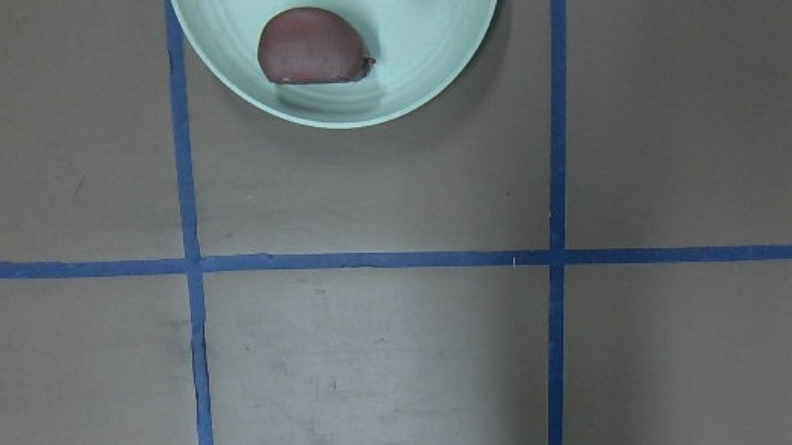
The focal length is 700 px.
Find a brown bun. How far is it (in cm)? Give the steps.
Position in the image: (315, 44)
Endpoints: (257, 48), (363, 44)
Apparent size = √((363 - 257)² + (48 - 44)²) = 106 px
True size ≈ 6.1 cm
Depth = focal length × true size / apparent size = 700 × 6.1 / 106 = 40.3 cm
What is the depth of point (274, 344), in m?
0.476
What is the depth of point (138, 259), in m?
0.464
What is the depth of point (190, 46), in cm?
44.4
